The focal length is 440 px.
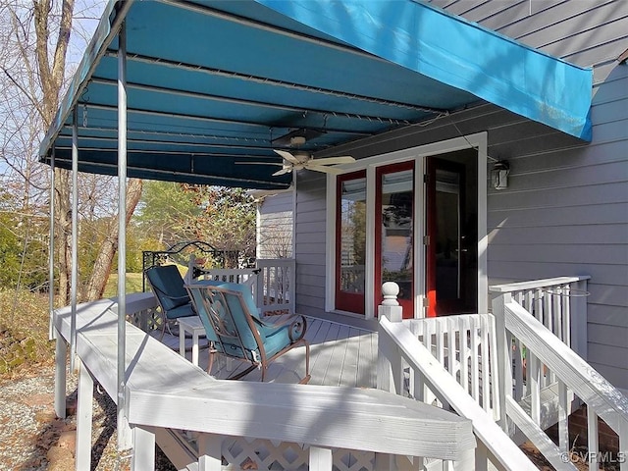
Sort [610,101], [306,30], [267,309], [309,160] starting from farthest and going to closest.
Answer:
1. [267,309]
2. [309,160]
3. [610,101]
4. [306,30]

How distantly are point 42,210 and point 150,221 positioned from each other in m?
9.97

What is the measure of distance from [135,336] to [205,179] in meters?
4.30

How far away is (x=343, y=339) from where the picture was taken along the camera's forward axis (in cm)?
515

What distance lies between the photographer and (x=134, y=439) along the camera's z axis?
1625mm

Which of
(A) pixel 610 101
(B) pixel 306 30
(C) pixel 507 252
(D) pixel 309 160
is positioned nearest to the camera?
(B) pixel 306 30

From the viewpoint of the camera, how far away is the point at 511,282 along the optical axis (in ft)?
13.2

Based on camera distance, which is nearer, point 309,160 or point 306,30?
point 306,30

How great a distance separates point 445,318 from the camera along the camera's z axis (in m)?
2.59

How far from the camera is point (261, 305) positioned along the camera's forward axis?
656 cm

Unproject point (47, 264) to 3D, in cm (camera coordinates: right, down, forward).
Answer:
(-450, 49, 747)

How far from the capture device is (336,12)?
6.80 feet

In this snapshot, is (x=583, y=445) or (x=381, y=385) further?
(x=583, y=445)

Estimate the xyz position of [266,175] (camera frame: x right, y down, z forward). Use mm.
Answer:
(-759, -962, 7051)

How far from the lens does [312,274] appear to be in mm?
6723

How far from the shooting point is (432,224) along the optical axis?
507 centimetres

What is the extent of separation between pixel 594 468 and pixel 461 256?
3.58m

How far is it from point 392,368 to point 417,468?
0.57 m

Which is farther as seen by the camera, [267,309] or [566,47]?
[267,309]

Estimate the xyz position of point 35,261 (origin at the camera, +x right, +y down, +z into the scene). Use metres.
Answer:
(-4.64, 0.43, 7.38)

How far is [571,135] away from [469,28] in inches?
56.7

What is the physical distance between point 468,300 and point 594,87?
306 centimetres

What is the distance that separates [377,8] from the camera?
7.25ft
